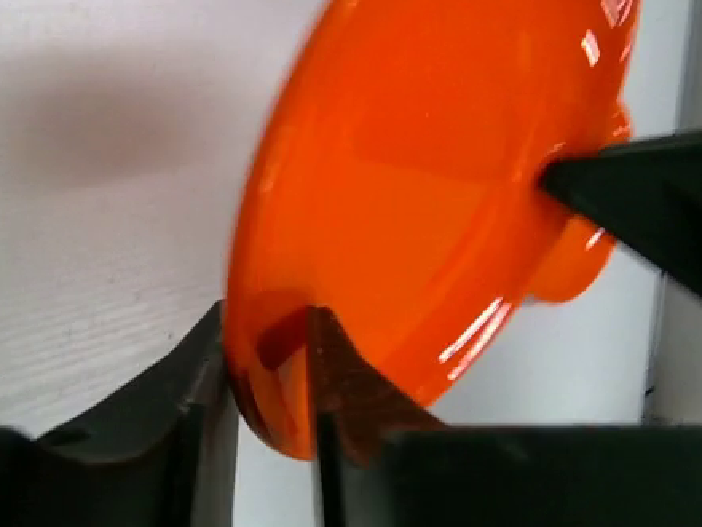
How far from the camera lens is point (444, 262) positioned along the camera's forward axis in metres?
0.195

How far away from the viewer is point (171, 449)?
0.212 ft

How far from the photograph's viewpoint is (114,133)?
8.89 inches

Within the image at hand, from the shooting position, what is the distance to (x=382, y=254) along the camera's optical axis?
0.549 feet

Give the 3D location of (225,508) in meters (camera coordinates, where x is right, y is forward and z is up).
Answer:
(-0.020, 0.101, -0.040)

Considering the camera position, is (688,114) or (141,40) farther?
(688,114)

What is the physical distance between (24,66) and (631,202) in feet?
0.662

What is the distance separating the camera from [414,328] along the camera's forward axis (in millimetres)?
191

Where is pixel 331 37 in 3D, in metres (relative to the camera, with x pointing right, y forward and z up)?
(-0.003, 0.104, 0.038)

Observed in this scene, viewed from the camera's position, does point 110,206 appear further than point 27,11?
Yes

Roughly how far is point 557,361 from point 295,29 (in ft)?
1.154

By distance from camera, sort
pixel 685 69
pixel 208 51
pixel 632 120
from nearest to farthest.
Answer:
pixel 208 51
pixel 632 120
pixel 685 69

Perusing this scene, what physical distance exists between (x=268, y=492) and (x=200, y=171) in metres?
0.174

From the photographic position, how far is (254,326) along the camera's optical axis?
0.388 feet

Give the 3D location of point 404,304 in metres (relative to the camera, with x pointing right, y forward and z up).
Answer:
(0.015, 0.185, -0.012)

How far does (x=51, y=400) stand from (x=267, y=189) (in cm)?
17.5

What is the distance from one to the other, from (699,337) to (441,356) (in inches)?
22.59

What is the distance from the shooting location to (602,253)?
479 millimetres

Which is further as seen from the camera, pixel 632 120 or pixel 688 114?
pixel 688 114

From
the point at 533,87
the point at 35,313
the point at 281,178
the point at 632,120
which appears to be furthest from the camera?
the point at 632,120

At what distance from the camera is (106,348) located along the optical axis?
24.4 cm

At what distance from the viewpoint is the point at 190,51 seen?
0.784 feet

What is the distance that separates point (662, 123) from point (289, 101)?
1.691 ft
